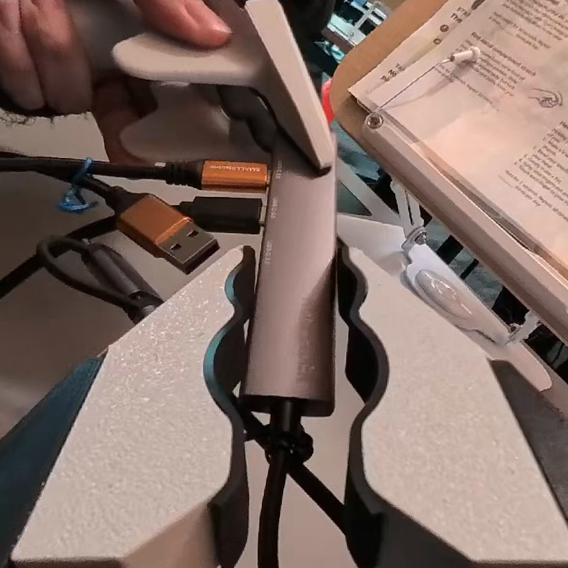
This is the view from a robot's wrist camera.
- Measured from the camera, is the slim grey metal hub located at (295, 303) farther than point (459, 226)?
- No.
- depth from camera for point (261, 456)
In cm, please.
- 23.6 cm.
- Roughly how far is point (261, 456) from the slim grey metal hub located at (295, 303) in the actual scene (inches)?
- 4.9 in.
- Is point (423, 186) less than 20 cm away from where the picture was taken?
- No.
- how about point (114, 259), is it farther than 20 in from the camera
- No.
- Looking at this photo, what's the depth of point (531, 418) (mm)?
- 80 mm.
